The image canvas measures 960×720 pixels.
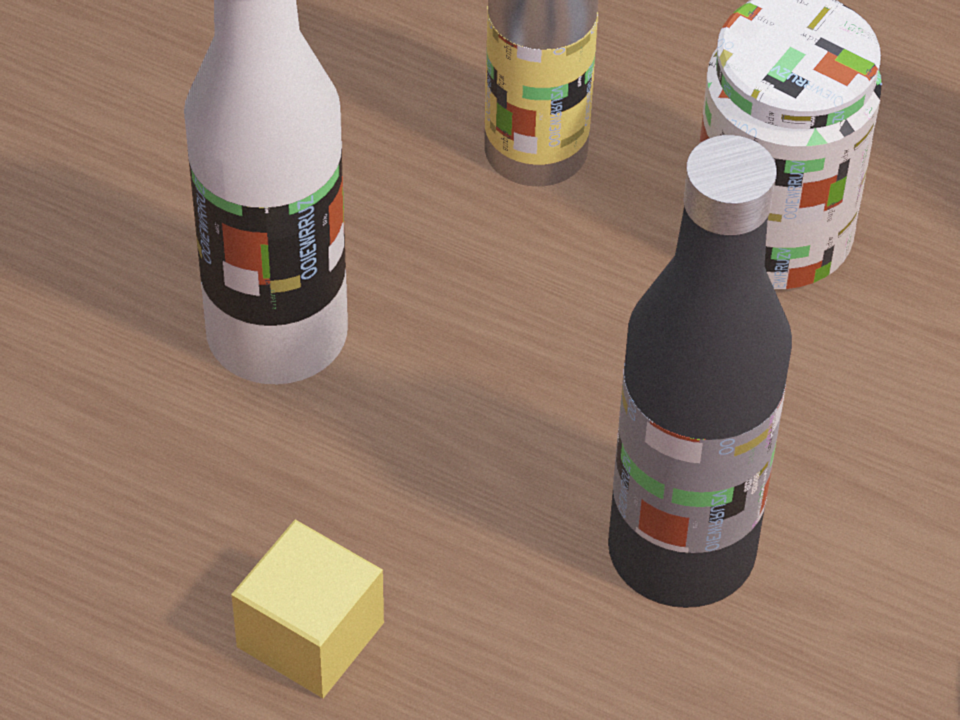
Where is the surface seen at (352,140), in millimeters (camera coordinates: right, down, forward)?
(-57, -98, 1283)

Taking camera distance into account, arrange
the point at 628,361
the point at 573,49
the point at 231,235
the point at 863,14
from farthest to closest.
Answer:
the point at 863,14
the point at 573,49
the point at 231,235
the point at 628,361

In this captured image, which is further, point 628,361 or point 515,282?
point 515,282

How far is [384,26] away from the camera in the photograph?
52.15 inches

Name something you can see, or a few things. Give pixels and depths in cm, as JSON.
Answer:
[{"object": "cube", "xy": [308, 608], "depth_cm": 108.7}, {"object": "bottle", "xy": [702, 391], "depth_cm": 102.6}]

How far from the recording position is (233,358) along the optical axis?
47.05 inches

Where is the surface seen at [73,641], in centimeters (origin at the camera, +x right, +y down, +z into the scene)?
(-15.9, 11.0, 112.5)

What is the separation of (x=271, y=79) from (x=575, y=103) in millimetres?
201

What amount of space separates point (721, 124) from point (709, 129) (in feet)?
0.048

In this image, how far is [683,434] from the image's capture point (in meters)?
1.046

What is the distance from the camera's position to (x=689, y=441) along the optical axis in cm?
104.8

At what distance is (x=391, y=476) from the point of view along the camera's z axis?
117.4 centimetres

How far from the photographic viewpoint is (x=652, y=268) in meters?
1.241

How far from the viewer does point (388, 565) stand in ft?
3.767

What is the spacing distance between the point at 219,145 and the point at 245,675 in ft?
0.674

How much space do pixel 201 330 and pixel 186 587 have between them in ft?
0.421

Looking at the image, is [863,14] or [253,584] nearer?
[253,584]

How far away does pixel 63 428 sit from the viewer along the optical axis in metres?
1.186
